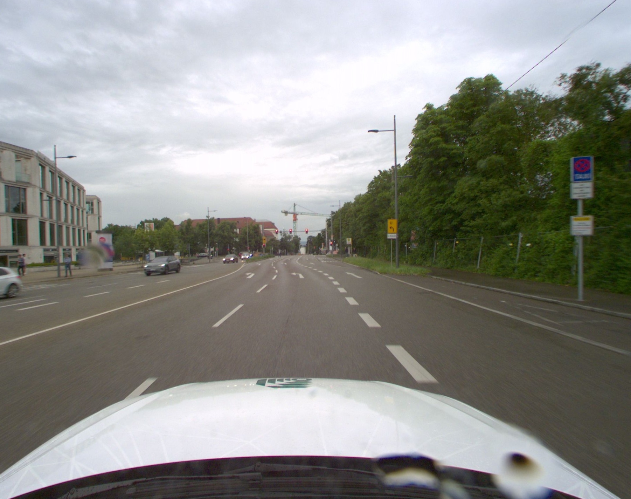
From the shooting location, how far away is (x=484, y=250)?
20076mm

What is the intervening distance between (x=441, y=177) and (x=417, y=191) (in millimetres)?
4084

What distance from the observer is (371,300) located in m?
11.1

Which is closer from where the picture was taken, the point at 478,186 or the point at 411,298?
the point at 411,298

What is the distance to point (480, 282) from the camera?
15.0 m

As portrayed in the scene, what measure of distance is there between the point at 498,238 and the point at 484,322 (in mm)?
14403

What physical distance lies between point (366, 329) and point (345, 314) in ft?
4.98

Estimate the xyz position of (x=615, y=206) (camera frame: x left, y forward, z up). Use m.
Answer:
(-9.70, 12.25, 1.37)

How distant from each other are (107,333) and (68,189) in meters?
65.3

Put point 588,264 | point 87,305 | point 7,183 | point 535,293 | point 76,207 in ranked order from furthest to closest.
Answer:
point 76,207 > point 7,183 > point 588,264 > point 535,293 > point 87,305

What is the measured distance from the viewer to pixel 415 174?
2834 centimetres

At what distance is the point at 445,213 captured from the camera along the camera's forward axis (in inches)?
1019

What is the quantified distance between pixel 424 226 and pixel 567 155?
13.9 metres

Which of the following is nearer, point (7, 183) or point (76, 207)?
point (7, 183)

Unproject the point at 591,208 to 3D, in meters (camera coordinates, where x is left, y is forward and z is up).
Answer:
(-10.81, 14.74, 1.61)

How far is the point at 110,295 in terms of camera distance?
43.4ft

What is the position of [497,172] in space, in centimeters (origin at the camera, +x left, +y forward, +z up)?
(-1155, 2334, 491)

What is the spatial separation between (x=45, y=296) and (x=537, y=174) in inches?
954

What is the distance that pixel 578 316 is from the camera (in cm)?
821

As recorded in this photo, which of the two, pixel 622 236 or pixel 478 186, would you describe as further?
pixel 478 186

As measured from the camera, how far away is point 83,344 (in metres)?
5.46

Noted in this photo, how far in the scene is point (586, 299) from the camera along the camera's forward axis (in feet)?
32.5

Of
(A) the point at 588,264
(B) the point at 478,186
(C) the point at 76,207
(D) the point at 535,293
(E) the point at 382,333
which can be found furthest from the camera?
(C) the point at 76,207
